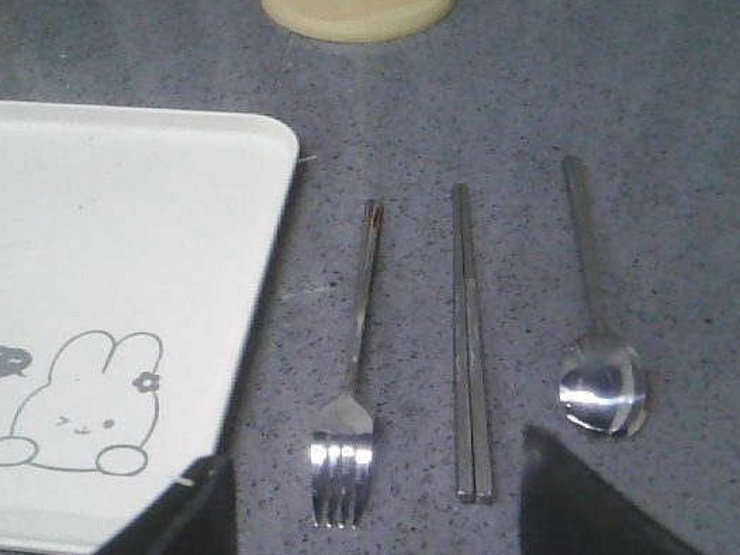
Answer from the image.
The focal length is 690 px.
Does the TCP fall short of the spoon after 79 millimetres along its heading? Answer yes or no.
Yes.
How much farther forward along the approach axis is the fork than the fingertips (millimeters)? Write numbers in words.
One hundred fifty-one millimetres.
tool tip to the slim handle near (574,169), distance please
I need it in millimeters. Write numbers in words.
Three hundred twenty millimetres.
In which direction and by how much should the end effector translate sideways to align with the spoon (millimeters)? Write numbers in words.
Right ninety-eight millimetres.
